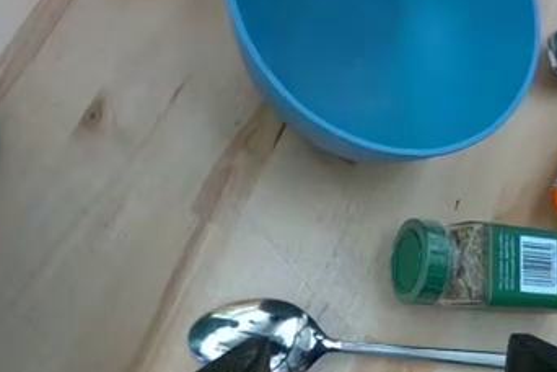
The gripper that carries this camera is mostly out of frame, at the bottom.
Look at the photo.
Give the horizontal offset in the image from the fingertips to the silver spoon at (264, 317).
Options: 5.0 cm left | 5.0 cm right
5.0 cm left
gap between jaw tips and the blue bowl at (391, 48)?
Options: 23.5 cm | 11.4 cm | 5.5 cm | 48.6 cm
23.5 cm
what's the forward distance to the silver spoon at (264, 317) from the fingertips along the gripper's axis
Options: 22.8 cm | 14.1 cm
14.1 cm
